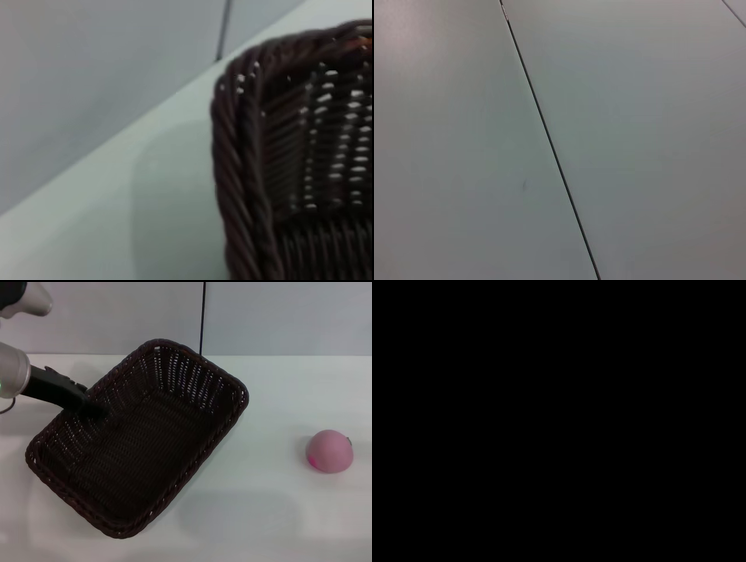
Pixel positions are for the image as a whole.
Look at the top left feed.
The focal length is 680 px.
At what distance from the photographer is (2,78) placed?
269 mm

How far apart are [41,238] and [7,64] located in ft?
0.359

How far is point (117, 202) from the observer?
1.168 feet

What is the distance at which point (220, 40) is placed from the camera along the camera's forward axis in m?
0.388

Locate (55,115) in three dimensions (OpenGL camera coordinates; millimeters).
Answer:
(-61, 11, -315)

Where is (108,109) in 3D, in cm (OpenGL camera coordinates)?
(-4.0, 1.5, -34.7)

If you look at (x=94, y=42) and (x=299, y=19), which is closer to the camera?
(x=94, y=42)

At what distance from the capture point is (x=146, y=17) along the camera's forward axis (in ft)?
1.038

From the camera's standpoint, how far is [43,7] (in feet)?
0.851

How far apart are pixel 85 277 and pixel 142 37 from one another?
12.0cm

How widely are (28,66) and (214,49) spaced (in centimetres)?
14.1

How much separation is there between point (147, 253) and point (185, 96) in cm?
10.0

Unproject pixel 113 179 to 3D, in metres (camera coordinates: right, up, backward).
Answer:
(-0.039, -0.021, -0.363)

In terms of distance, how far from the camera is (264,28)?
41.9 cm

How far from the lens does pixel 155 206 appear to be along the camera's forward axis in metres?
0.357

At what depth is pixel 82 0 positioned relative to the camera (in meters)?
0.274

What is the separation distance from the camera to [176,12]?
13.09 inches

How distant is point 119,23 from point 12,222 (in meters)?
0.118

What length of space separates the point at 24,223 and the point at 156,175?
2.96 inches
